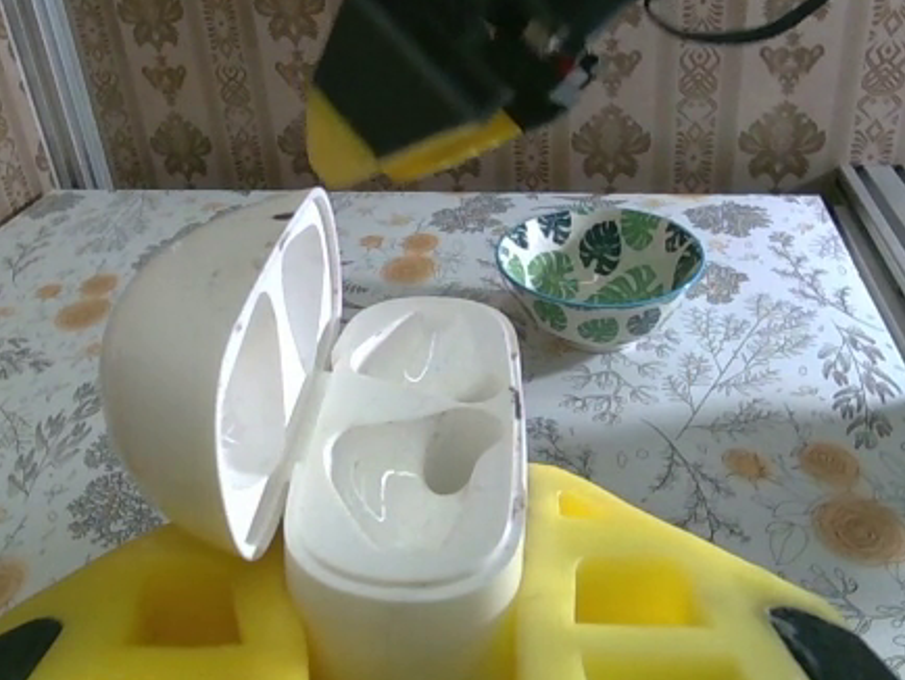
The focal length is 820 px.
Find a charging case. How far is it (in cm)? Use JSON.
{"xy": [376, 432], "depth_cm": 7.6}
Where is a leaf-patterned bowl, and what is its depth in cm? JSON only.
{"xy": [597, 274], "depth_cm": 53.4}
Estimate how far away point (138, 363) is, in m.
0.065
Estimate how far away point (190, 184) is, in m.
0.847
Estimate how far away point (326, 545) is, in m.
0.063
